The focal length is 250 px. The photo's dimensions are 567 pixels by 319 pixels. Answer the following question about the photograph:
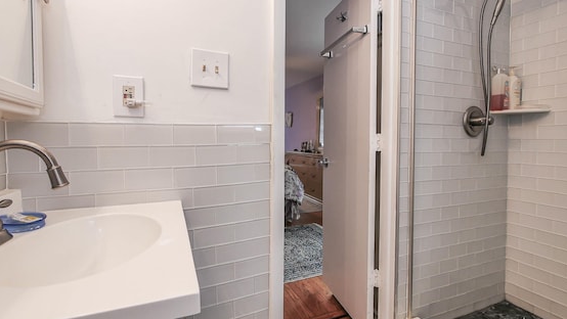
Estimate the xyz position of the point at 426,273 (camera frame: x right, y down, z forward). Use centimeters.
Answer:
(79, 63, 146)

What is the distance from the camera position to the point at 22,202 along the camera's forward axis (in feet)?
2.51

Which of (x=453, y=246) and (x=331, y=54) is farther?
(x=331, y=54)

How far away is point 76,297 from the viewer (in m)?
0.37

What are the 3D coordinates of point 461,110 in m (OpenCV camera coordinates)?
(0.98, -0.27, 1.43)

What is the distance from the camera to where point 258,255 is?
1101mm

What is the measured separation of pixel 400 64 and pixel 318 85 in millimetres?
3973

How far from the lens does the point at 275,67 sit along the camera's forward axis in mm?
1044

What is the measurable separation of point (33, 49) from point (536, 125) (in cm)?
225

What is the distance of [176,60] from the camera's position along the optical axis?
0.92m

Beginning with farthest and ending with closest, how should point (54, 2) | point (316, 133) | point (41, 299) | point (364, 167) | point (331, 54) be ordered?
point (316, 133) → point (331, 54) → point (364, 167) → point (54, 2) → point (41, 299)

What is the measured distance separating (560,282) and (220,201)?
1801mm

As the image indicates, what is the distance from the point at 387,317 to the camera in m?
1.39

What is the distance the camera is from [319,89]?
5069mm

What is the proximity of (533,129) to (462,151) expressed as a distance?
1.33 ft

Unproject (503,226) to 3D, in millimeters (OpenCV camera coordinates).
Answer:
(1319, 400, 1586)

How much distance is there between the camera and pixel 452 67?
1.40 meters

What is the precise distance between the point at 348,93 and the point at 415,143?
493 millimetres

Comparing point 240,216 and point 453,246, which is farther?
point 453,246

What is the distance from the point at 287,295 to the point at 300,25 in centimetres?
286

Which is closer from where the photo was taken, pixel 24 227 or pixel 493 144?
pixel 24 227

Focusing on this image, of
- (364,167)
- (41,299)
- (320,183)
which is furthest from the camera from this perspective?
(320,183)

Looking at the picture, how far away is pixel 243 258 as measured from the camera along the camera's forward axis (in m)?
1.07
